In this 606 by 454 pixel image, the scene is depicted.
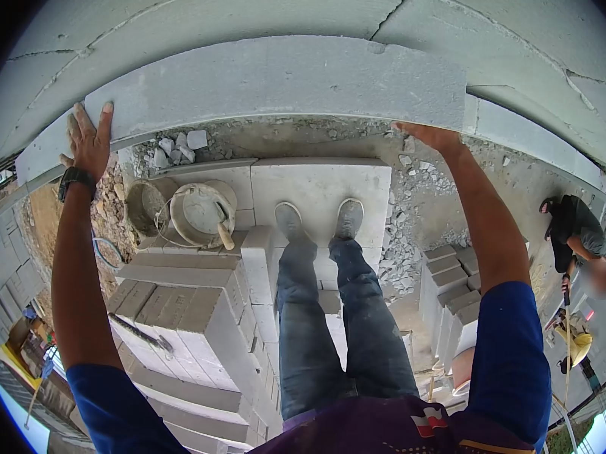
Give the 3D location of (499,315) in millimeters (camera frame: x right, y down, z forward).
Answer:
(231, 106, 187)

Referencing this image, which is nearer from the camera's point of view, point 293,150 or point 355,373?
point 355,373

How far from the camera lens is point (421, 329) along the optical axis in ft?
5.451

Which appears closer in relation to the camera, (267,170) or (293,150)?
(267,170)

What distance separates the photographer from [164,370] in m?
0.721

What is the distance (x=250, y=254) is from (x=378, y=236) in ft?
1.936

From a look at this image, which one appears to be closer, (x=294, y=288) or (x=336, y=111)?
(x=336, y=111)

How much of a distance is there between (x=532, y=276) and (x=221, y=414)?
260.9 cm

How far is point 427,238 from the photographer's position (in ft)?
4.067

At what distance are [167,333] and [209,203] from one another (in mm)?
536

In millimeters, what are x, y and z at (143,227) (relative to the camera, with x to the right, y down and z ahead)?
(-761, -4, 914)

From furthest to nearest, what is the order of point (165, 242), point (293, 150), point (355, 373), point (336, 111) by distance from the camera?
point (293, 150)
point (165, 242)
point (355, 373)
point (336, 111)

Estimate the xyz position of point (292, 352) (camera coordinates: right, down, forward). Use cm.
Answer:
(-3.2, 33.0, 55.1)

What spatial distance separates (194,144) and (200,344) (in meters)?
0.957

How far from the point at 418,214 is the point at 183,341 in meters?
1.241

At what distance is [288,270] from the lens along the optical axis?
31.66 inches

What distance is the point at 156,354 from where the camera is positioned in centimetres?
66.2

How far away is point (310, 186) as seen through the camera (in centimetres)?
96.5

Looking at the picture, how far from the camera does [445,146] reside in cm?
34.7

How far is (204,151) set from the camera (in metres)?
1.101

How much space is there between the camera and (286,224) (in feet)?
3.236

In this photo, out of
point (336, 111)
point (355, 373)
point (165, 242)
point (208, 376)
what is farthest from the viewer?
point (165, 242)

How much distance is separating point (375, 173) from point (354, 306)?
0.552 m
